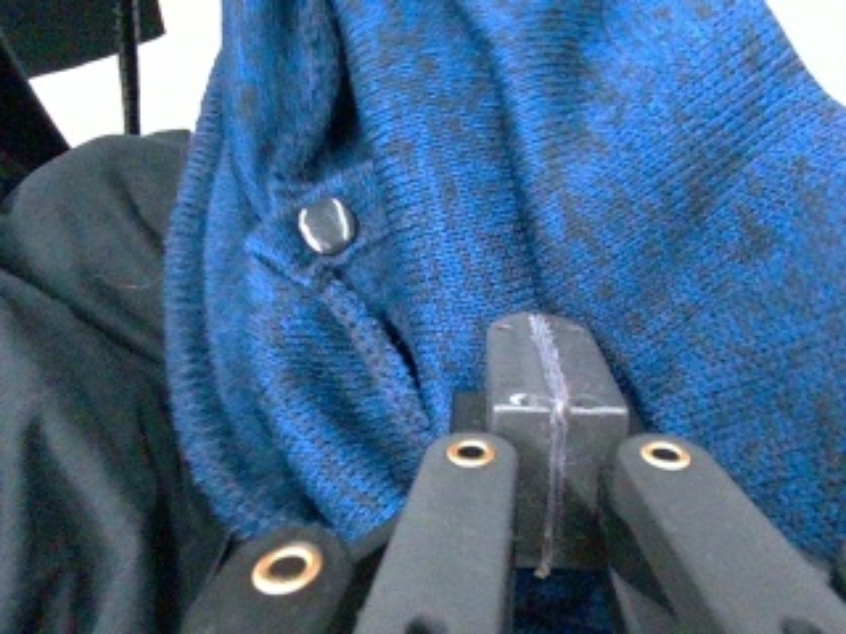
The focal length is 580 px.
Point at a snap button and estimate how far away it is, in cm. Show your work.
Position in the image: (326, 220)
Edge pixels: (307, 244), (345, 206)
Size in pixels = √((345 - 307)² + (244 - 206)²) = 54 px
True size ≈ 1.3 cm
Depth = focal length · true size / size in pixels = 580 · 1.3 / 54 = 14.0 cm
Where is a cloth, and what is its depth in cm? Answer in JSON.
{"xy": [70, 545], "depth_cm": 17.8}
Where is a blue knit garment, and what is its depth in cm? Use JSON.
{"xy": [622, 165], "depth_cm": 12.6}
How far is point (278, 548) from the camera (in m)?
0.057
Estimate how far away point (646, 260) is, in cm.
12.5
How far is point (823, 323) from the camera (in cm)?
11.1
